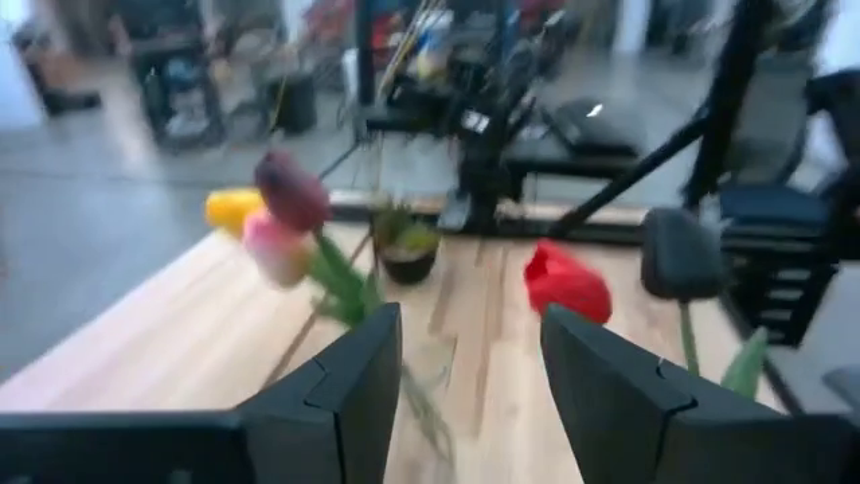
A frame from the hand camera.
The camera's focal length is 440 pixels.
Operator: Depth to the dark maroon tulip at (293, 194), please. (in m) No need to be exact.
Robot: about 0.22 meters
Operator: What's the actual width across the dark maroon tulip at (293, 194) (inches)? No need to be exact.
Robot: about 1 inch
